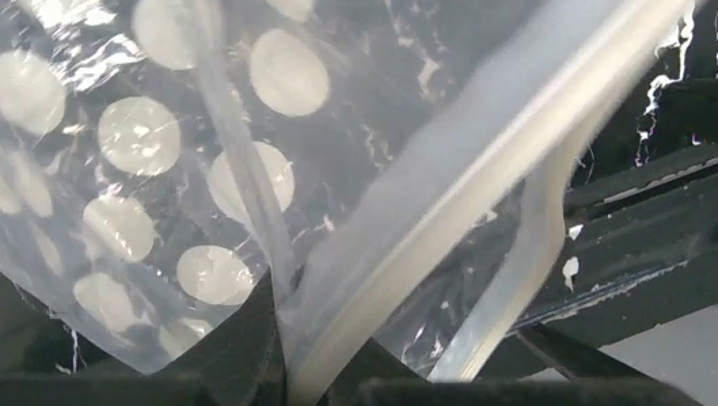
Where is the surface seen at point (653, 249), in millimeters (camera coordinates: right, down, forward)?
(202, 32, 423)

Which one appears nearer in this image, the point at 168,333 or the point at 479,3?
the point at 479,3

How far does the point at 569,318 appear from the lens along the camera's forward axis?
0.432m

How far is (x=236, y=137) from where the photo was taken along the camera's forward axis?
0.295 m

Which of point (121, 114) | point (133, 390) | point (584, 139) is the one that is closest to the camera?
point (133, 390)

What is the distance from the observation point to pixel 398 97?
1.016 ft

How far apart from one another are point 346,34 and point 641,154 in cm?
20.8

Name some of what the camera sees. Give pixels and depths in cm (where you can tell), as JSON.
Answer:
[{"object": "zipper", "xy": [500, 103]}, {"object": "bag", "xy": [133, 131], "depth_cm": 27.9}]

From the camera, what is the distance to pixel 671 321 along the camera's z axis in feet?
1.519

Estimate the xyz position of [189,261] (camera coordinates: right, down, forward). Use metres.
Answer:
(-0.094, 0.032, 0.317)

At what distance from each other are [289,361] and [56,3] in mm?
226

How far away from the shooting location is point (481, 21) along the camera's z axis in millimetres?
303

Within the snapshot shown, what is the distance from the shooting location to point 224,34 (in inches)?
10.68

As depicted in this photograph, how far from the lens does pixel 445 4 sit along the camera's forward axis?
294 mm

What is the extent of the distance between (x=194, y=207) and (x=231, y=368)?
0.235 metres

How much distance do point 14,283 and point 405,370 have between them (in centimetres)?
29.8

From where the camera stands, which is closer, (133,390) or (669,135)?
(133,390)

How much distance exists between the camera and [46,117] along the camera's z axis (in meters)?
0.263
